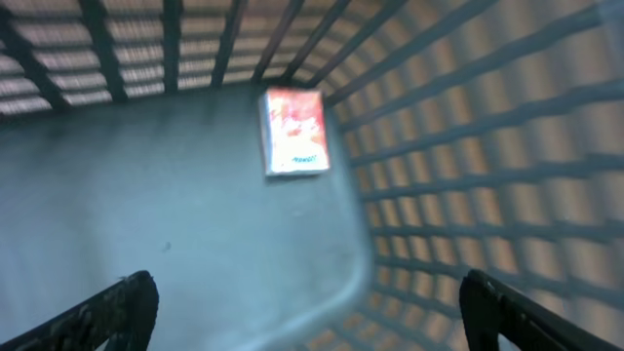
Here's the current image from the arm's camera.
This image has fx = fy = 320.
I want to know how far the spot at pixel (x=453, y=320) is from the camera.
~8.8 inches
I want to know how far the spot at pixel (x=21, y=86) is from the camera.
~7.2 inches
I want to know how far the spot at pixel (x=68, y=334) is from the camera.
~2.5 inches
I want to know how far the spot at pixel (x=580, y=123) is from the camera.
~6.4 inches
I want to know how far the spot at pixel (x=188, y=294) is from the camera.
~9.7 inches
I want to know how far the spot at pixel (x=160, y=125) is from the camera.
~9.9 inches
If I'm looking through this camera, how far away is the spot at pixel (x=586, y=46)?
~6.1 inches
distance the spot at pixel (x=21, y=86) and the spot at pixel (x=188, y=294)
~6.9 inches
